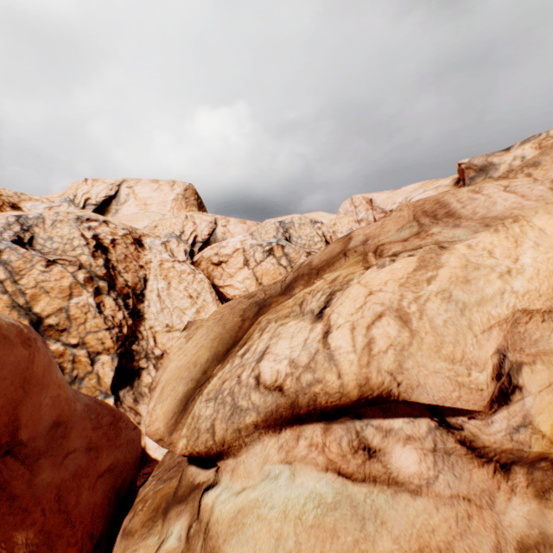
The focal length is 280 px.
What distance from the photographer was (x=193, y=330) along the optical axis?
27.9 feet

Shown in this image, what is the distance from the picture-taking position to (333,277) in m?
8.16

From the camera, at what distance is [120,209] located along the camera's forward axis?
212 ft

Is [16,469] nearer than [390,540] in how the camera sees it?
No

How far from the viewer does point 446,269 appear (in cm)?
466

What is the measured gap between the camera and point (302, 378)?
462 centimetres

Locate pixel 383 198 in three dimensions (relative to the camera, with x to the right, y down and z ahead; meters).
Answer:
(18.32, -13.42, 47.47)

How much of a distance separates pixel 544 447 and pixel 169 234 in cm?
3873

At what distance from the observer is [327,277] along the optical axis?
8.29 metres

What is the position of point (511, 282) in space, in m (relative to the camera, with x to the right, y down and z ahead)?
(3.72, 0.10, 4.39)

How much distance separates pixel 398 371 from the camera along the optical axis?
3.91 m

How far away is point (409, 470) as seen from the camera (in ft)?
13.7

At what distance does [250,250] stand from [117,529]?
31.5 meters

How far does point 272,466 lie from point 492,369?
418cm

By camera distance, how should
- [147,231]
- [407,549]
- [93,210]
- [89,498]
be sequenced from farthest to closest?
[93,210]
[147,231]
[89,498]
[407,549]

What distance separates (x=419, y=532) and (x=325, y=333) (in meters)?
3.02

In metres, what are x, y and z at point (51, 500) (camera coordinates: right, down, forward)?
(-4.80, 4.78, 5.89)

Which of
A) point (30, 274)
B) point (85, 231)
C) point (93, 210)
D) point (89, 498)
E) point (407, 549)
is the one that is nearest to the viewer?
point (407, 549)

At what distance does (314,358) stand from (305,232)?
37.7 m

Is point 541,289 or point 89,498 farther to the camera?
point 89,498

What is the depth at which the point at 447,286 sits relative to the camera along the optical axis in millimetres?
4469

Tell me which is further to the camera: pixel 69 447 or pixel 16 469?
pixel 69 447

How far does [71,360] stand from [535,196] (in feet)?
97.0
